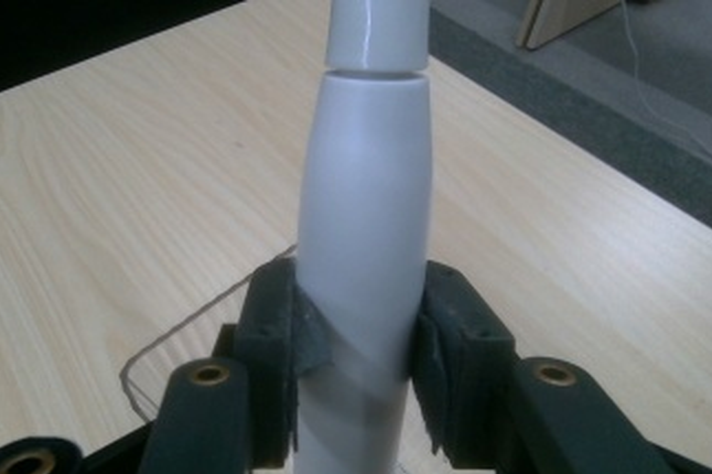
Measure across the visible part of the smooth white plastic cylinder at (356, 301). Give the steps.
True span ≈ 1.9 cm
Opposite edges: (310, 298), (418, 307)
Span in the image = √((418 − 310)² + (307 − 298)²) = 108 px
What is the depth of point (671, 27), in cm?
156.8
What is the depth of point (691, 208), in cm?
114.0
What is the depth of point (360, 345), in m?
0.084
